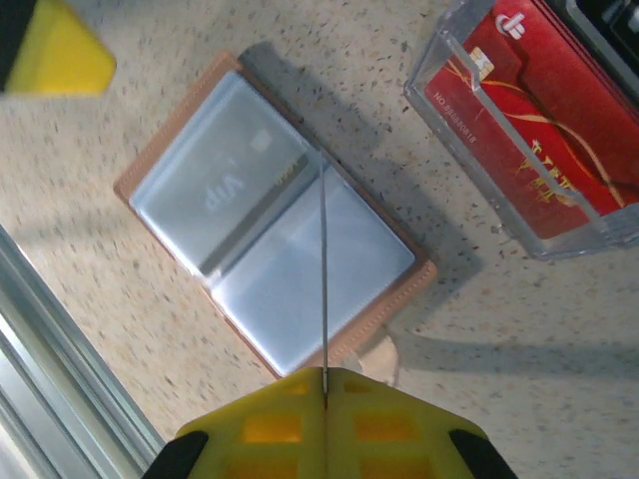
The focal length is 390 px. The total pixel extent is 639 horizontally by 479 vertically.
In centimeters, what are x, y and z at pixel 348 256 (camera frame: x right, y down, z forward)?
(1.4, 0.7, 19.2)

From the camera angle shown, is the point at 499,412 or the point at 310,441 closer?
the point at 310,441

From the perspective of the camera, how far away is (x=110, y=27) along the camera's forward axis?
0.226 m

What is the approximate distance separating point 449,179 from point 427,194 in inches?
0.48

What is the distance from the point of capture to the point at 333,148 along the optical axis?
0.653 feet

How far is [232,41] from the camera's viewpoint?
20.8 cm

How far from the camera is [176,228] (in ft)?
0.701

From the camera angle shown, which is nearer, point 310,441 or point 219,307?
point 310,441

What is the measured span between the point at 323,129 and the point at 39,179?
0.189 m

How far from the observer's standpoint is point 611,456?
17.9cm

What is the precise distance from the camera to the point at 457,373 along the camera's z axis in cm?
19.4

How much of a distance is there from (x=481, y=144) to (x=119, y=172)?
0.201m

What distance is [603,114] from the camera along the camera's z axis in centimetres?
12.9

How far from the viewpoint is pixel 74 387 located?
0.832ft

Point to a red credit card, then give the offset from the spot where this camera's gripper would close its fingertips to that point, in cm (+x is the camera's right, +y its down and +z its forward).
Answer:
(539, 110), offset (8.0, -8.4, 5.1)

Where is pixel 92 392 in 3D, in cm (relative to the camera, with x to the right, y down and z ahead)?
(-14.9, 9.7, 25.1)

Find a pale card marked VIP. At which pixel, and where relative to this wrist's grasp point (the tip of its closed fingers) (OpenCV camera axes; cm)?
(215, 190), offset (-5.7, -6.3, 11.2)

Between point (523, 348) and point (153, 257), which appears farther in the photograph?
point (153, 257)

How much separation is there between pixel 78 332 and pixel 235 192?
0.149 m
